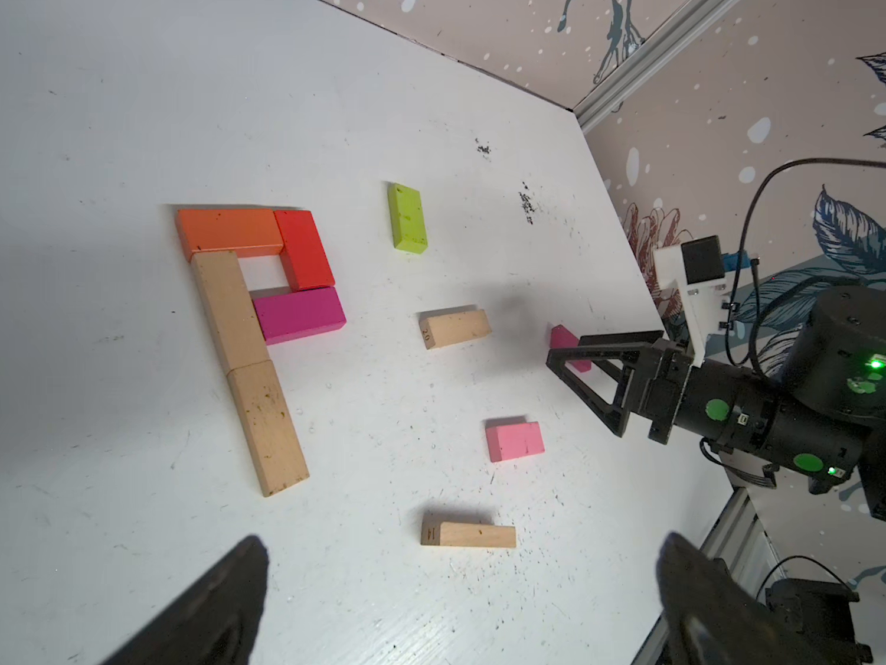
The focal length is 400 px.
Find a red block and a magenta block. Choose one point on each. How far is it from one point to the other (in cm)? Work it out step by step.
Red block: at (303, 253), depth ≈ 30.0 cm
Magenta block: at (307, 312), depth ≈ 28.6 cm
Difference across the image ≈ 4.3 cm
Depth difference = 30.0 - 28.6 = 1.4 cm
Distance = √(difference across the image² + depth difference²) = √(4.3² + 1.4²) = 4.5 cm
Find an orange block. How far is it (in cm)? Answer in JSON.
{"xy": [244, 231], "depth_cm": 27.7}
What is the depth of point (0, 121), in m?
0.225
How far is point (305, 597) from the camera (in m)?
0.239
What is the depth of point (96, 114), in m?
0.257
